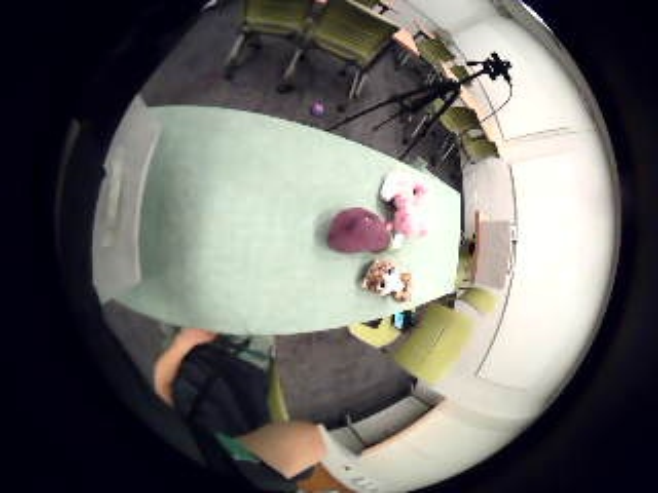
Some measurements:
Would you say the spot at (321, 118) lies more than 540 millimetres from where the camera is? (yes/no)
Yes.
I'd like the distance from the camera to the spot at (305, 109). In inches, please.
Somewhere near 38.1 inches.
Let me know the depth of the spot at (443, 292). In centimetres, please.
Roughly 55.6 centimetres from the viewpoint.
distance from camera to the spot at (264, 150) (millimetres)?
It's about 263 millimetres away.
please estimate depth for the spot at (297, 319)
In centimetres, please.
Roughly 30.7 centimetres.
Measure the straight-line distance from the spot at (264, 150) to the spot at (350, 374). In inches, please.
Straight line: 82.1 inches.
